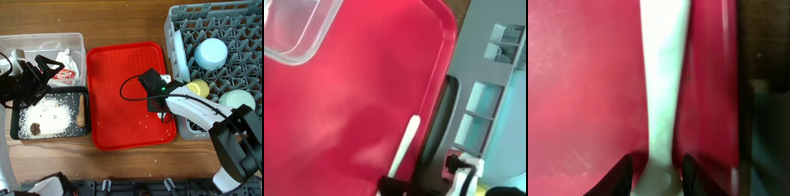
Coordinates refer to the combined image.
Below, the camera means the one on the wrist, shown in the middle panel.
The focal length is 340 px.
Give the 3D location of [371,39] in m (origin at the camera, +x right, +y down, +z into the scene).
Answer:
(-0.029, -0.069, 0.399)

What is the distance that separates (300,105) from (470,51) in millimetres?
289

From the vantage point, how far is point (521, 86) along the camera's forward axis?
47.1 centimetres

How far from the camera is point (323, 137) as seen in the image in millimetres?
374

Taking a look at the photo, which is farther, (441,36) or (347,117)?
(441,36)

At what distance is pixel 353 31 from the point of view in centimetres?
37.6

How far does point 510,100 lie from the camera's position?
476 mm

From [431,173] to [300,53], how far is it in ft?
1.13

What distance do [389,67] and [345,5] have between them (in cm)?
10.6

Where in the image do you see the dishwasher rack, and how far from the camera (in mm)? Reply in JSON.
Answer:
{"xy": [523, 27], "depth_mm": 494}

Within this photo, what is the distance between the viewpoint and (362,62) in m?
0.40

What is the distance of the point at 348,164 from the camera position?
0.41 metres

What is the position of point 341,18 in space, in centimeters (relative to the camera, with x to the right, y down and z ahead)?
(-5.7, -8.5, 36.0)

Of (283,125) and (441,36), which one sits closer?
(283,125)

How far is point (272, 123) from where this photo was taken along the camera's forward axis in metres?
0.32

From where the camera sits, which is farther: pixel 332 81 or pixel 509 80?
pixel 509 80

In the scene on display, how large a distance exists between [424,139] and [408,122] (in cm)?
4.3

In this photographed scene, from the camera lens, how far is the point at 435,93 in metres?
0.51
